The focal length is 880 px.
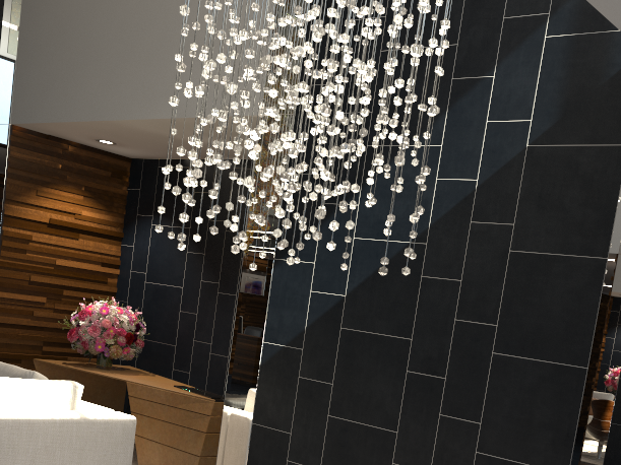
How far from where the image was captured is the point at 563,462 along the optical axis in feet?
14.2

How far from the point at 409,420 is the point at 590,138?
1.82m

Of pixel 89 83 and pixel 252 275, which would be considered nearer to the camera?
pixel 252 275

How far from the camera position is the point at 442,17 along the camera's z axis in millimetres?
5363

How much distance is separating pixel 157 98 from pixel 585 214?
12.1ft

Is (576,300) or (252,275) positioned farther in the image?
(252,275)

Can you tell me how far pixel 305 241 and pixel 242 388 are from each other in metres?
1.10

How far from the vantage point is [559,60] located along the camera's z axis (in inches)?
189

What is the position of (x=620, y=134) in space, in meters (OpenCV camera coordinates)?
(1.54, -0.48, 4.49)

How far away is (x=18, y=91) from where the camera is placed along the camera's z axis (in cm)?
841

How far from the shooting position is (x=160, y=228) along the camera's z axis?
4.29 meters

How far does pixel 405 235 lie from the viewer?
528 cm

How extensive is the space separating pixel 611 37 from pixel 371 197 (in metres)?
1.43

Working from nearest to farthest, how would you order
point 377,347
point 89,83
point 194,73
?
point 377,347
point 194,73
point 89,83

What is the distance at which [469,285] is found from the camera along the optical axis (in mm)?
4920

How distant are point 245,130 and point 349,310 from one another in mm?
1463

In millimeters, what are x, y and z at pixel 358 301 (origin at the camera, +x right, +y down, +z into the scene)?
(292, 417, 5433)

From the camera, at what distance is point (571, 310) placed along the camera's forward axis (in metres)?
4.48

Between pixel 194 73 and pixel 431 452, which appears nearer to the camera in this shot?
pixel 431 452

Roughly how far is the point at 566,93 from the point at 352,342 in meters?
1.87

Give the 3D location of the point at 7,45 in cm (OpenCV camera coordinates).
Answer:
(-269, -161, 862)

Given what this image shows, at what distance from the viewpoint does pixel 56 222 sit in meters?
8.74

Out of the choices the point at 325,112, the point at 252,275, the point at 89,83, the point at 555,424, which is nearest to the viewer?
the point at 325,112
